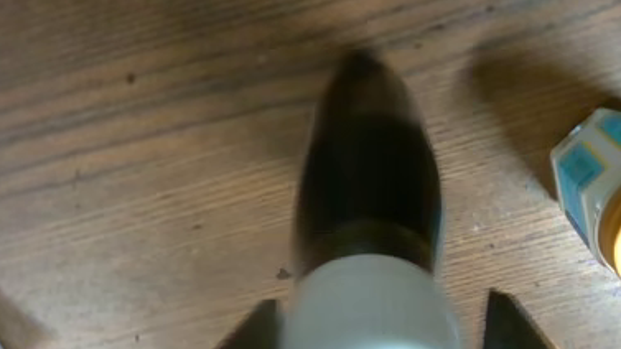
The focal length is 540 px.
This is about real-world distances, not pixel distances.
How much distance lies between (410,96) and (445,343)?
0.348ft

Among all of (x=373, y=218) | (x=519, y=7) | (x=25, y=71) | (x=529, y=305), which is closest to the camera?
(x=373, y=218)

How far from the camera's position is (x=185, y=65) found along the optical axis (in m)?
0.17

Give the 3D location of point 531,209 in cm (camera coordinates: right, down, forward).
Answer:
(7.9, 1.3, 18.5)

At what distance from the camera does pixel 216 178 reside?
19.1 cm

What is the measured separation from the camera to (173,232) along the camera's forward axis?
0.664ft

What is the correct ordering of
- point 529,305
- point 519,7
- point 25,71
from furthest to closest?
point 529,305, point 25,71, point 519,7

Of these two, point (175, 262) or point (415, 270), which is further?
point (175, 262)

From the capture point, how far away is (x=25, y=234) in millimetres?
208

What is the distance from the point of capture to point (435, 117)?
0.569 feet

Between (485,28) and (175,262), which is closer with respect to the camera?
(485,28)

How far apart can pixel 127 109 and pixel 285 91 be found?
5.3cm

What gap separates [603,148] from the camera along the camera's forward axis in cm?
14.9

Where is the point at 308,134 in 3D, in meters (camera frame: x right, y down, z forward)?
(0.000, -0.014, 0.180)

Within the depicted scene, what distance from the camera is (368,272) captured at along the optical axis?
8.3 cm

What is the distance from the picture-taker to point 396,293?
0.08m

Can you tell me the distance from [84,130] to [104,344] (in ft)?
0.30

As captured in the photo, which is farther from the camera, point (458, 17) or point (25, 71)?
point (25, 71)

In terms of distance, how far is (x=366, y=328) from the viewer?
74 millimetres

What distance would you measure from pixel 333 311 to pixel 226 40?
0.11 metres

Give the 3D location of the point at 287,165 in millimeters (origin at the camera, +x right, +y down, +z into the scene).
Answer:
(-7, -3, 186)

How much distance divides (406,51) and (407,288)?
0.336ft

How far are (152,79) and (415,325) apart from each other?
5.19 inches
